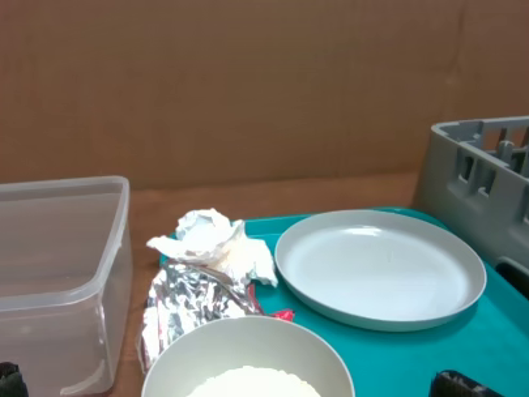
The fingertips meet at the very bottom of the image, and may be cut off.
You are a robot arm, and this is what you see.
What's the approach distance from the fingertips to the white plate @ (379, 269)? A rough figure will do.

Around 288 millimetres to go.

What's the approach distance from the fingertips to the foil wrapper @ (196, 295)? A rough figure will do.

Around 201 millimetres to go.

can u tell if the white plate is left or right of gripper

That's right.

Determine the left-right offset of the foil wrapper @ (196, 295) from the fingertips. A rough figure will do.

25 millimetres left.

